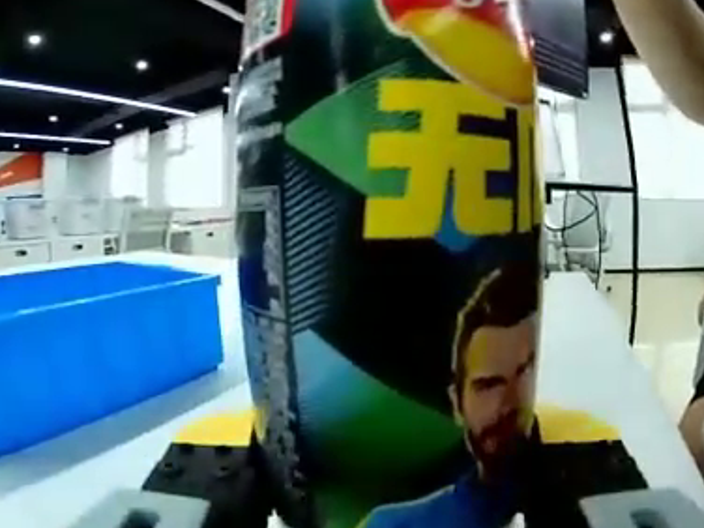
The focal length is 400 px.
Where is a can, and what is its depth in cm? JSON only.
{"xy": [388, 173], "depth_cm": 5.7}
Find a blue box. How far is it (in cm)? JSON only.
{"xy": [102, 317], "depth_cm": 18.1}
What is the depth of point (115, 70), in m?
3.808
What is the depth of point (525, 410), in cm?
7.0
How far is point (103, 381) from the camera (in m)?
0.178
